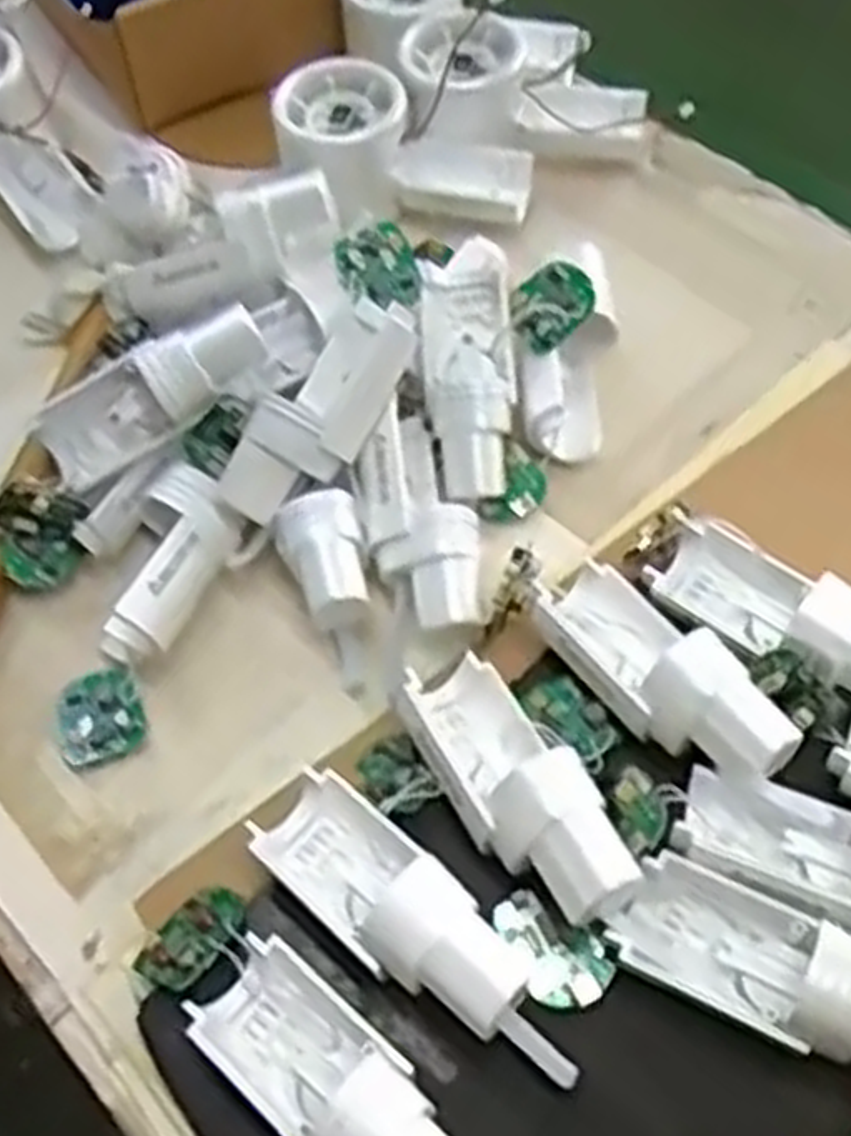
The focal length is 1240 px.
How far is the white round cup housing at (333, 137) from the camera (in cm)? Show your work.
Opposite edges: (345, 56), (345, 228)
True size ≈ 7.8 cm
Size in pixels = 228 - 56 = 172 px
Distance from the camera = focal length × true size / size in pixels = 1240 × 7.8 / 172 = 56.2 cm
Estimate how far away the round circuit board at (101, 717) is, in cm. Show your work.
Opposite edges: (55, 734), (142, 700)
True size ≈ 3.2 cm
Size in pixels = √((142 - 55)² + (734 - 700)²) = 93 px
Distance from the camera = focal length × true size / size in pixels = 1240 × 3.2 / 93 = 42.7 cm
